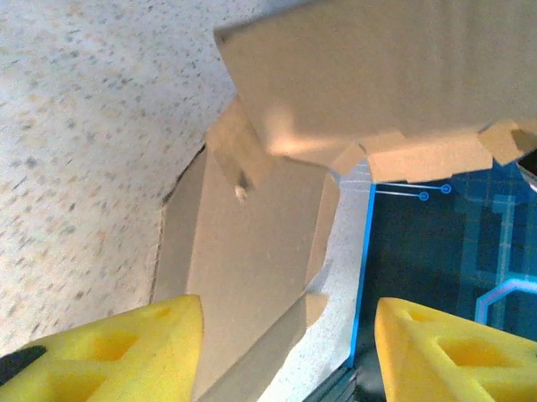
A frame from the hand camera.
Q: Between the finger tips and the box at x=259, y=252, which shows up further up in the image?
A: the box at x=259, y=252
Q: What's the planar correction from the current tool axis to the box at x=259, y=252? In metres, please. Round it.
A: 0.03 m to the left, 0.13 m down
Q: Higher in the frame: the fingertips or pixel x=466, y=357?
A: the fingertips
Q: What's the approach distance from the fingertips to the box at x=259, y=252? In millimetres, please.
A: 203 mm
